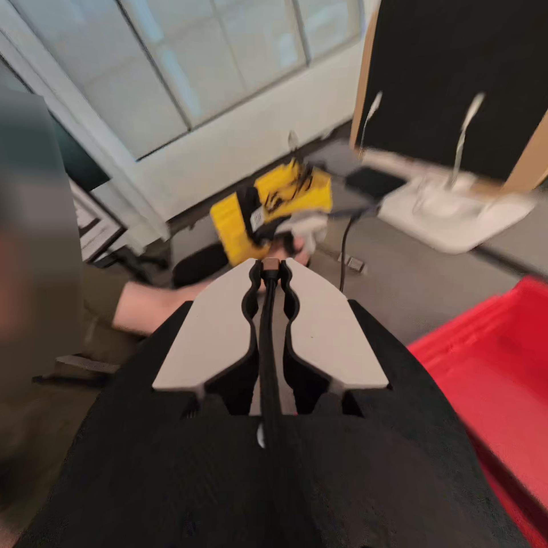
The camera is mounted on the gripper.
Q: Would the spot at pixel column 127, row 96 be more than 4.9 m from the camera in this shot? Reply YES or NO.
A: NO
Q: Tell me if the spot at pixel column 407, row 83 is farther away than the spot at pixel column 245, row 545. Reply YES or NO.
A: YES
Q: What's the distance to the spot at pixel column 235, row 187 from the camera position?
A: Around 2.92 m
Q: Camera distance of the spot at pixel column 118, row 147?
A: Around 2.40 m
